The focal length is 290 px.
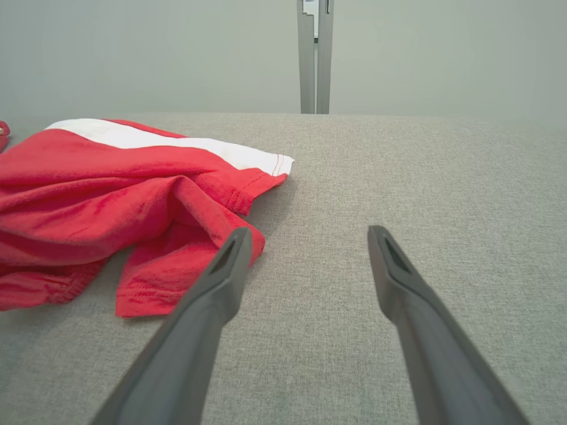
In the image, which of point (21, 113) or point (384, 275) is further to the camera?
point (21, 113)

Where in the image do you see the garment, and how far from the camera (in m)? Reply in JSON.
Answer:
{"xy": [85, 182], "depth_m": 0.192}

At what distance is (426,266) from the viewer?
22.0 cm

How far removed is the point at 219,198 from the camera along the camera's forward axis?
8.61 inches

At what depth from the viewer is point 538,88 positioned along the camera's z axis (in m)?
0.64

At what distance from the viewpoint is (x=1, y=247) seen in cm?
17.4

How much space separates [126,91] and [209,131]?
0.55 meters

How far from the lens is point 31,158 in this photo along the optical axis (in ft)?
0.65

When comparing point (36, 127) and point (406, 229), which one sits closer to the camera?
point (406, 229)

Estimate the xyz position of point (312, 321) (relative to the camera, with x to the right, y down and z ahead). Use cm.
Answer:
(2.0, 7.4, 19.6)

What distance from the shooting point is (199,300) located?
7.6 centimetres

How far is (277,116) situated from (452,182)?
0.27m

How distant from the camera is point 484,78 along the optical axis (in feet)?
2.12

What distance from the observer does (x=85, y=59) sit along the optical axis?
2.502ft

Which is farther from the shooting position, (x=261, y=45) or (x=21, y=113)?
(x=21, y=113)

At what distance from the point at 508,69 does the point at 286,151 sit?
0.63m

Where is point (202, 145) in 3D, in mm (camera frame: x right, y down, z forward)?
(-72, -60, 265)

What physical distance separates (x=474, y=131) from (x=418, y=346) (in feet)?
1.39
